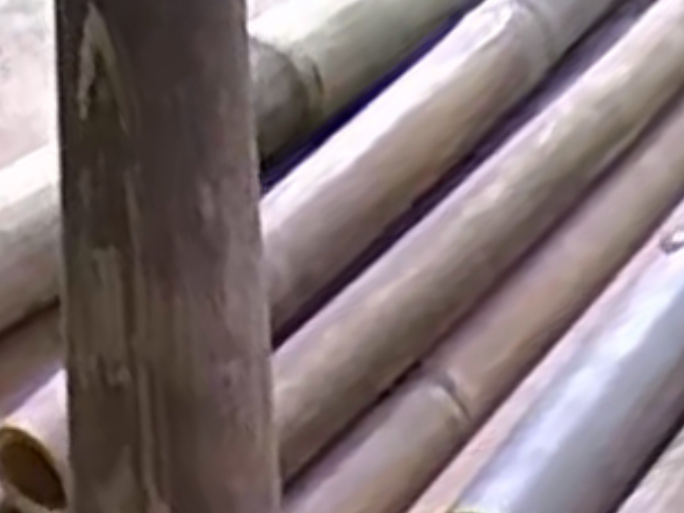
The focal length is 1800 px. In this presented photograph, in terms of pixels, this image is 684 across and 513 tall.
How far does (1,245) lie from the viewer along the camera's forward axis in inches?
35.65

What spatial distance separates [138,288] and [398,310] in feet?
1.570

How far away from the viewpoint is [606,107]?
102.9 centimetres

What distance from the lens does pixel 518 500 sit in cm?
74.5

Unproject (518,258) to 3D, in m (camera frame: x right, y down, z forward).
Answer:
(0.089, 0.001, 0.938)

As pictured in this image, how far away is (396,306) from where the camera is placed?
0.873 m

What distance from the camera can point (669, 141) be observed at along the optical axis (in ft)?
3.480

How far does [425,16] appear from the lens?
1.168 m

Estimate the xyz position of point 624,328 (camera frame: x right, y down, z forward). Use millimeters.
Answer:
(127, 33, 841)

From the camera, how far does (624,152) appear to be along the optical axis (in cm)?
102.8

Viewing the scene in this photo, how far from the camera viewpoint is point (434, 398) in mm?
859

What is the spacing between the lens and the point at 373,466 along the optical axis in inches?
32.49

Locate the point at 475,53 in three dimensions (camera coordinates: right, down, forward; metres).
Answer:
(0.074, -0.114, 1.030)
